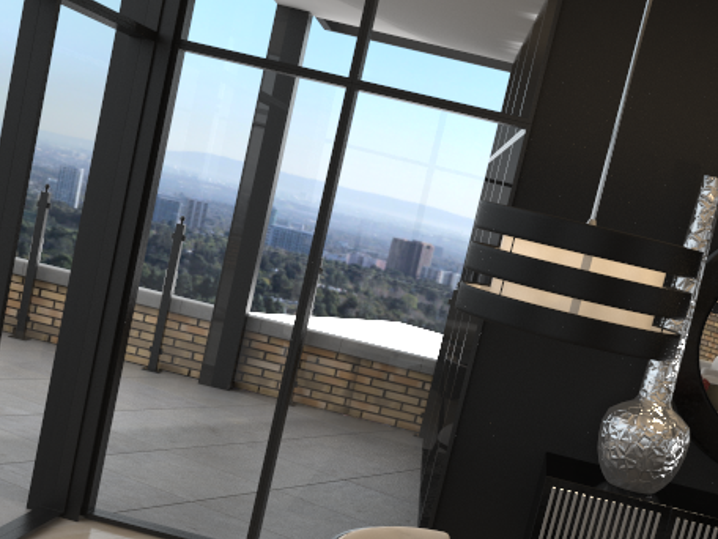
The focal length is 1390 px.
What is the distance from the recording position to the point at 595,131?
18.7 feet

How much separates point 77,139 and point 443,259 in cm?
154

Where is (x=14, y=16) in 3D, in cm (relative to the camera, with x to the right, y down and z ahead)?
(-107, -78, 449)

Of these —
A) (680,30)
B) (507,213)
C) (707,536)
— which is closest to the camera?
(507,213)

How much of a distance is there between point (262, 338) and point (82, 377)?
771 mm

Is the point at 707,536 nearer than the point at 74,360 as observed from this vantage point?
Yes

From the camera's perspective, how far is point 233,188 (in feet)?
19.2

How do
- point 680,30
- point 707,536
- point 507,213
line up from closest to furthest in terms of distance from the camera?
point 507,213, point 707,536, point 680,30

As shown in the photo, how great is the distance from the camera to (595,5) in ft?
18.6

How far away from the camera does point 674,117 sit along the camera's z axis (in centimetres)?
565

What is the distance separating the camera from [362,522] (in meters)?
5.84

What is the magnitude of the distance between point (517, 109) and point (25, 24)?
205cm

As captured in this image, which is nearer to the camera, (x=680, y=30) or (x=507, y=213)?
(x=507, y=213)

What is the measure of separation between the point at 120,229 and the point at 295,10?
1134 millimetres

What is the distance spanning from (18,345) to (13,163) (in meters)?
0.74

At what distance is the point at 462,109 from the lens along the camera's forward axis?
5693mm

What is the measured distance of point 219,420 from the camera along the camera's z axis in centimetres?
590

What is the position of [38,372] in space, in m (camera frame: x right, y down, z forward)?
(-1.24, 0.40, 5.36)

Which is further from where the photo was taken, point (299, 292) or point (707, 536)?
point (299, 292)

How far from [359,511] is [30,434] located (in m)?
1.41

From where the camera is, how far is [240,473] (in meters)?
5.90

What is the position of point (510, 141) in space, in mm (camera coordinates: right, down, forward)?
(612, -508, 5730)

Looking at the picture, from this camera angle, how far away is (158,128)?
5.84 m
